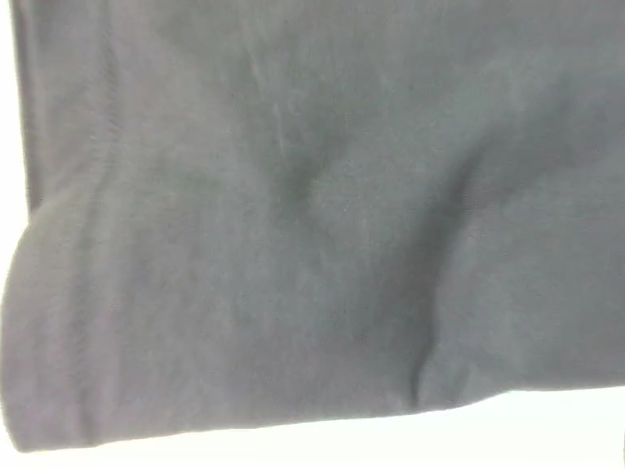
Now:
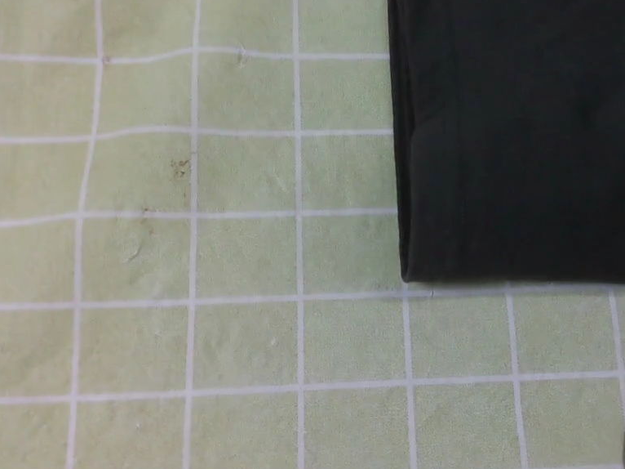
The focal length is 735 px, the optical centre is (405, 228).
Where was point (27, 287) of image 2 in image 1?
out of view
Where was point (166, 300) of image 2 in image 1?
out of view
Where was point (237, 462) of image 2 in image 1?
out of view
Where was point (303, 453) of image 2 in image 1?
out of view
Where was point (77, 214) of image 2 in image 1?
out of view
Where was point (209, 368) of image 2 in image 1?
out of view
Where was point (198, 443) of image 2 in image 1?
out of view
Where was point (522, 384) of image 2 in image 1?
out of view
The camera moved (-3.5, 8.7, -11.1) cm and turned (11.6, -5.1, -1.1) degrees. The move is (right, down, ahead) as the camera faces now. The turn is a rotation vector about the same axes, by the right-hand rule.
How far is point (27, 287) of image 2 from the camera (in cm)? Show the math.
Same point in image 1: out of view, so can't triangulate
Depth by eye ≈ 32.0 cm
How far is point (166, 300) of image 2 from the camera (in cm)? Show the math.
Same point in image 1: out of view, so can't triangulate
Depth by eye ≈ 32.6 cm
